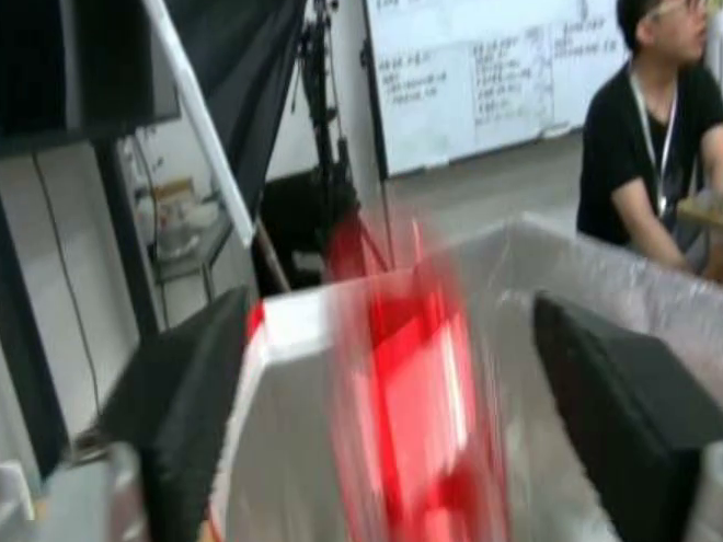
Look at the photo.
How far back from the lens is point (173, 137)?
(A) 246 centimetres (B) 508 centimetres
A
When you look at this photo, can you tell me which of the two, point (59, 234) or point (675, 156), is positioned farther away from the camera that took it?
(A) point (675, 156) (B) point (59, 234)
A
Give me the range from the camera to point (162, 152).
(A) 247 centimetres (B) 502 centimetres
A
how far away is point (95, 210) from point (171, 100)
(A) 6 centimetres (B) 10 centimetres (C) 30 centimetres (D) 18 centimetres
C
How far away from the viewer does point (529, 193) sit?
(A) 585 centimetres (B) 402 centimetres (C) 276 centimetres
C
